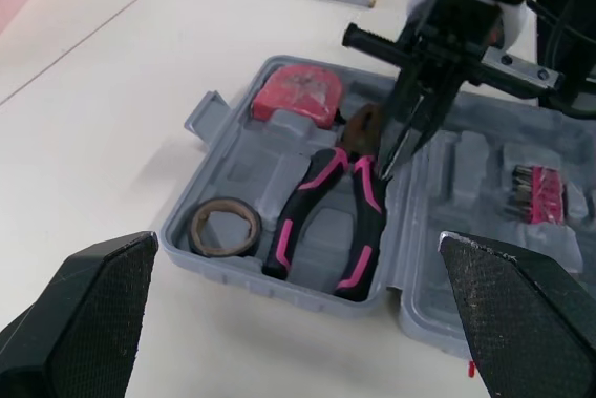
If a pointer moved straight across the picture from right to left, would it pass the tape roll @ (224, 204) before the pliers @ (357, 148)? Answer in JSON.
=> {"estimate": "no"}
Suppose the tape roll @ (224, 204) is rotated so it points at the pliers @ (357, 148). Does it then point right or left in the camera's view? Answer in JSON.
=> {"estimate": "right"}
